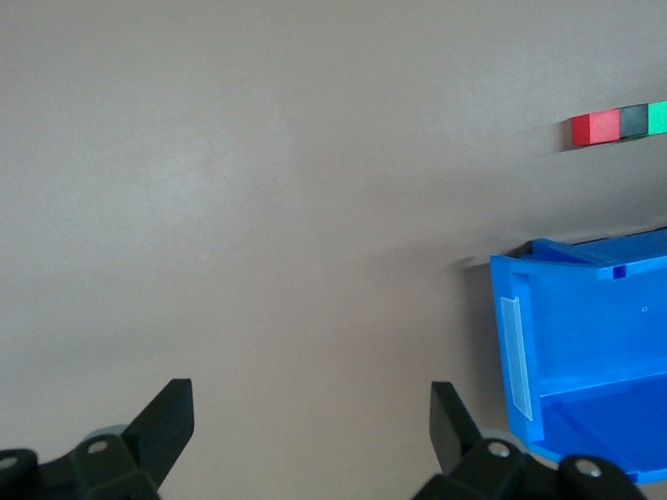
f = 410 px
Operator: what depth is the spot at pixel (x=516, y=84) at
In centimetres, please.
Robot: In this image, the depth of the spot at pixel (x=516, y=84) is roughly 48.6 cm.
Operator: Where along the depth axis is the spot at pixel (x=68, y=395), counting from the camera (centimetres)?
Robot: The spot at pixel (x=68, y=395) lies at roughly 55.2 cm from the camera.
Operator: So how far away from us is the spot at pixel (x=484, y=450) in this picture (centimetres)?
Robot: Relative to the camera, the spot at pixel (x=484, y=450) sits at a depth of 10.5 cm.
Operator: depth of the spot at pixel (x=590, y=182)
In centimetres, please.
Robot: Looking through the camera, the spot at pixel (x=590, y=182) is about 50.7 cm away.
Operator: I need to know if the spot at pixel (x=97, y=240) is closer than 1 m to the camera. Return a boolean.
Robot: true
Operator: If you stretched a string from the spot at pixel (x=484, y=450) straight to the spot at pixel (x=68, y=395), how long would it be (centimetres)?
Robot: The direct distance between the spot at pixel (x=484, y=450) and the spot at pixel (x=68, y=395) works out to 62.3 cm.
